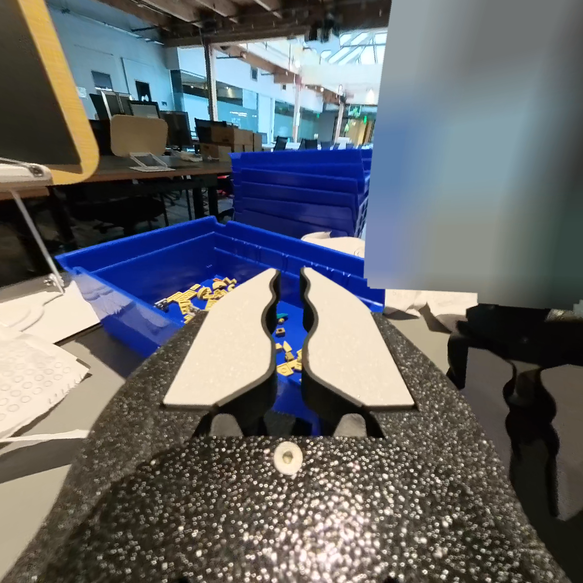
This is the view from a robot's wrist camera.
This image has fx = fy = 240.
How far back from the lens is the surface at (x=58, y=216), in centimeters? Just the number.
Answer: 139.7
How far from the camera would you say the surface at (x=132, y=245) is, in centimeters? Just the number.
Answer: 29.6
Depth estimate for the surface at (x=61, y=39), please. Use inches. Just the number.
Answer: 192.2
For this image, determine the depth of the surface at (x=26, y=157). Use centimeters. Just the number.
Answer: 28.2
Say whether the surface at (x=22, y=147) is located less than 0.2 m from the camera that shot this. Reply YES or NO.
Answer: NO.
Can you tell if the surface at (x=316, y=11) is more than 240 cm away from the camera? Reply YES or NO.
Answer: YES.
